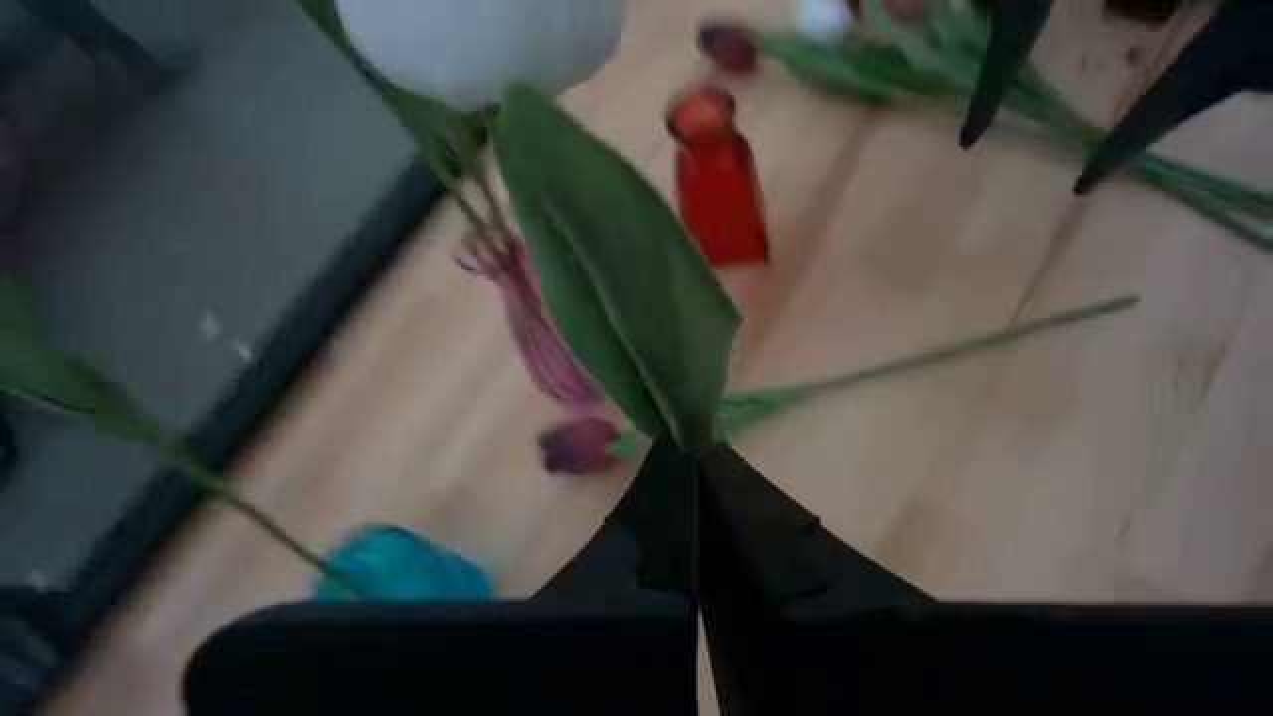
breadth of the dark red tulip near (579, 442): 1.6 inches
measured depth of the dark red tulip near (579, 442): 14.5 inches
spatial distance the broad leaf near (675, 406) to the dark red tulip near (579, 442): 10.7 inches
